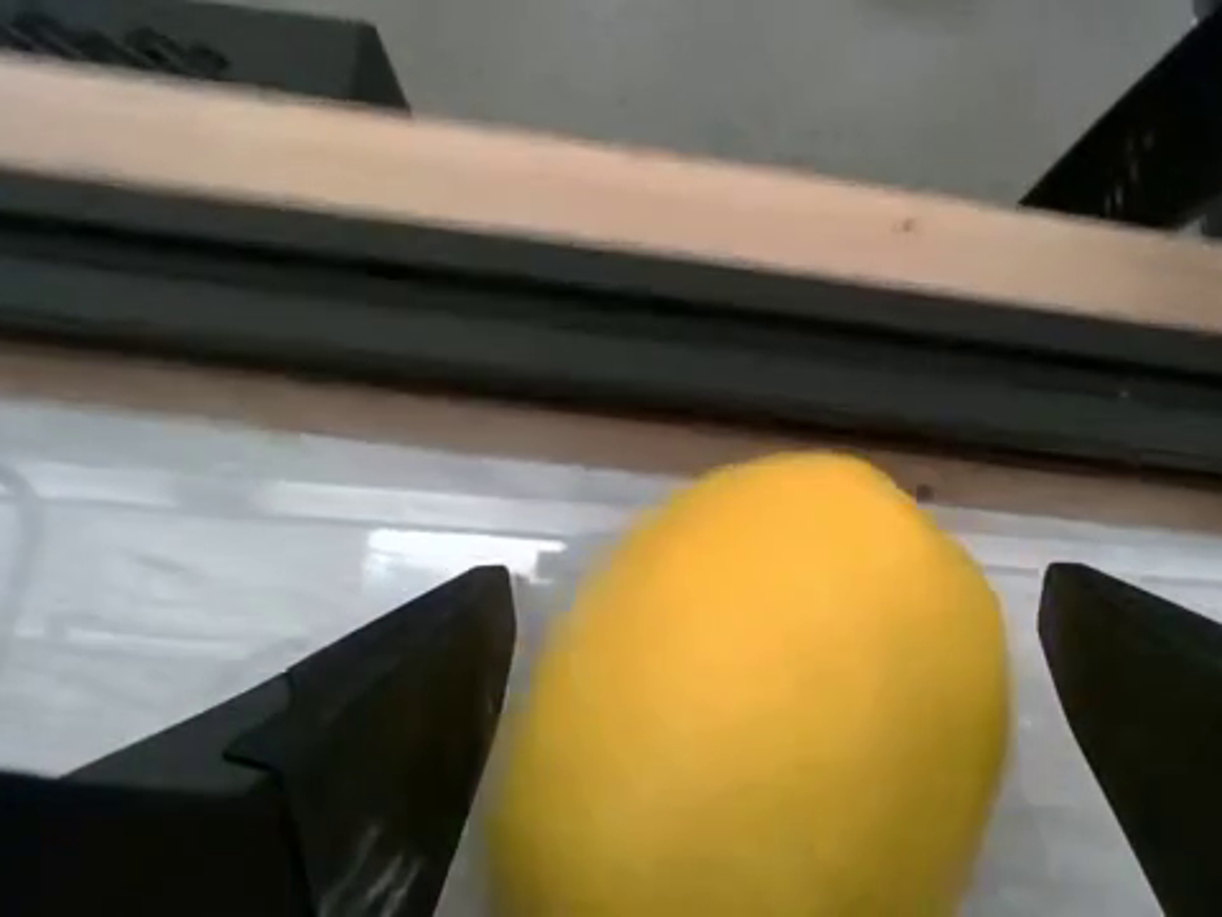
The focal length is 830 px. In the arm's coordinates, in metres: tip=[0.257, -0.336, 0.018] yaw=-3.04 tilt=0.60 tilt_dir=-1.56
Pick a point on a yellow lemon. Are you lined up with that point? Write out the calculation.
Yellow lemon: at (754, 689)
Spot straight below the gripper: (777, 602)
Offset right in the image ≈ -0.005 m
Offset up in the image ≈ -0.011 m
Image right, in the arm's axes = (cos(yaw), sin(yaw)) = (cos(-3.04), sin(-3.04)) = (-0.995, -0.101)
Image up, in the arm's axes = (-sin(yaw), cos(yaw)) = (0.101, -0.995)
Move = offset right * image right + offset up * image up = -0.005 * (-0.995, -0.101) + (-0.011) * (0.101, -0.995) = (0.004, 0.011) m
Goal = tip + move = (0.257, -0.336) + (0.004, 0.011) = (0.261, -0.325) m
Distance to move = sqrt(0.004^2 + 0.011^2) = 0.012 m
Lined up (within 0.02 m)? 0.012 < 0.02, so yes
